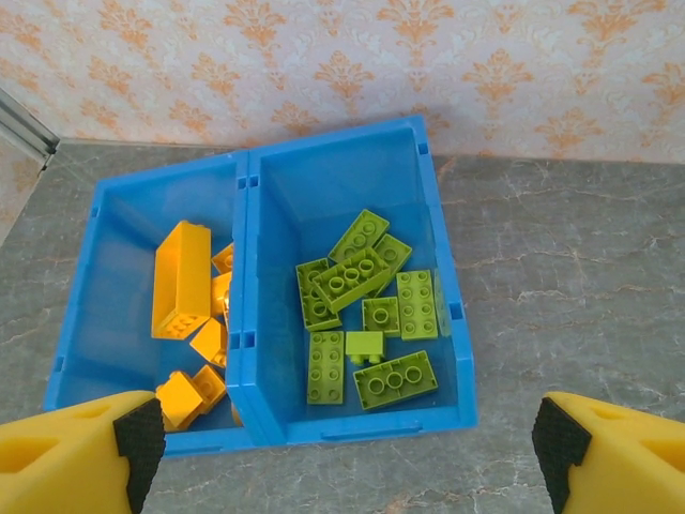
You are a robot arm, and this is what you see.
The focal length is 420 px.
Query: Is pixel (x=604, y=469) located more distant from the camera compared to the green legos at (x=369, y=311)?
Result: Nope
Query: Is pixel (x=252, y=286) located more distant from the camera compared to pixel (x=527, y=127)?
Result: Nope
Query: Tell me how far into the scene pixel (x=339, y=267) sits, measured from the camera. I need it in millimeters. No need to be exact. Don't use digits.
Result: Three hundred seventy-nine millimetres
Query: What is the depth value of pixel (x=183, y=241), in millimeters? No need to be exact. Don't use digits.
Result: Three hundred ninety-eight millimetres
